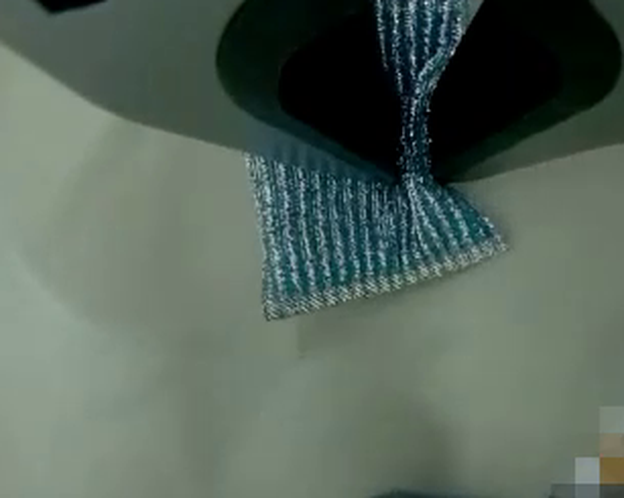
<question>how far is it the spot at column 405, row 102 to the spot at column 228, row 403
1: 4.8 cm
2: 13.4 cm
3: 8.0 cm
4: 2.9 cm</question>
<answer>2: 13.4 cm</answer>
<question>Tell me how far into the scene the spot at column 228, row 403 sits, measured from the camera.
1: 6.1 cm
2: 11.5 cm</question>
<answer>2: 11.5 cm</answer>
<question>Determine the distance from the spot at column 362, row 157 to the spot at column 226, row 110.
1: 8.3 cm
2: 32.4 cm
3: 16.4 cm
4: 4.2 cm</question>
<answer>4: 4.2 cm</answer>
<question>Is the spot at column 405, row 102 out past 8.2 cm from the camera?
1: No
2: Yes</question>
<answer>2: Yes</answer>
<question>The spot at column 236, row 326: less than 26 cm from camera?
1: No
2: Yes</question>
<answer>2: Yes</answer>
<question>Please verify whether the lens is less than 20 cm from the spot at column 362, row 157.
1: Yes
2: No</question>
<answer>1: Yes</answer>
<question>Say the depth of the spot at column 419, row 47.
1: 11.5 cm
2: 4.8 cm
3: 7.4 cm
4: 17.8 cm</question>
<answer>1: 11.5 cm</answer>
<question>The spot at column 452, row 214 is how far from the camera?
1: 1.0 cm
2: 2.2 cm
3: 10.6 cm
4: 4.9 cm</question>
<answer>3: 10.6 cm</answer>
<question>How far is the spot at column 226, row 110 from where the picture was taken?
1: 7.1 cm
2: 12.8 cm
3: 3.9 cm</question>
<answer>1: 7.1 cm</answer>
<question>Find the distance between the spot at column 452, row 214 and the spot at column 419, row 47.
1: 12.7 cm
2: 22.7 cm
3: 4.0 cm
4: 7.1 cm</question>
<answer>4: 7.1 cm</answer>
